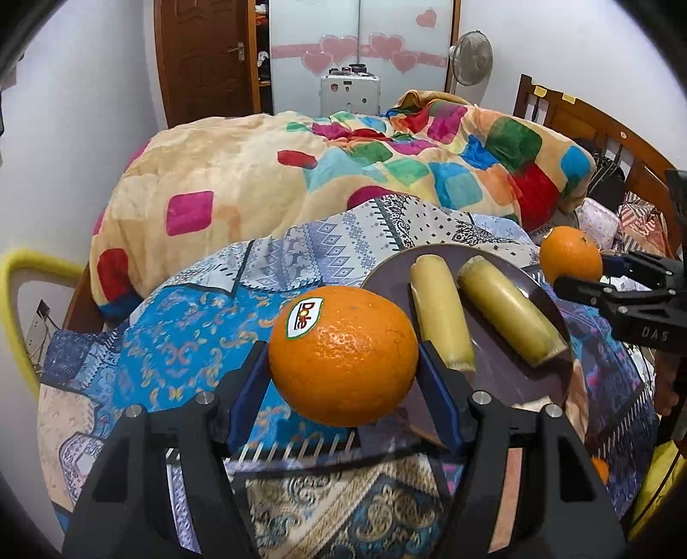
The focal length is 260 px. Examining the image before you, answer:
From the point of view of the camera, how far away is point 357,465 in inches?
5.32

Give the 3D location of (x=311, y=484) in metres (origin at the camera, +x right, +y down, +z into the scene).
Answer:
(-0.020, 0.127, 0.125)

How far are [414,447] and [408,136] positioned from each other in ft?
3.023

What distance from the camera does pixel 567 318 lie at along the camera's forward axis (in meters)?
0.204

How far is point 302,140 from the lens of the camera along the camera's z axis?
23.02 inches

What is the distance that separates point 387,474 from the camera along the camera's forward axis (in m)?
0.130

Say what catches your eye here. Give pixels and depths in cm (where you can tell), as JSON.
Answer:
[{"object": "colourful blanket", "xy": [365, 172]}, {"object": "patterned bedcover", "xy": [180, 335], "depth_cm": 19.3}, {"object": "brown plate", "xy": [511, 374], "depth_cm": 16.6}]

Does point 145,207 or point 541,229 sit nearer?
point 145,207

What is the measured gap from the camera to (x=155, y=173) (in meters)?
0.413

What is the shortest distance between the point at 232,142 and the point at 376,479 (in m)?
0.695

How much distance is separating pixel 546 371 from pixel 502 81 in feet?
6.207

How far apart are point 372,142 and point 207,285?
1.721ft

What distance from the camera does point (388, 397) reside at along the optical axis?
90mm

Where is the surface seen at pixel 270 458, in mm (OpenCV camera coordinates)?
(-48, 116, 136)

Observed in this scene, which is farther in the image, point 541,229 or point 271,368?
point 541,229

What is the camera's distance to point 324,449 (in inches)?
5.60

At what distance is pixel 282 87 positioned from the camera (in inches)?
56.71

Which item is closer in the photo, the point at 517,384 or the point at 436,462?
the point at 436,462
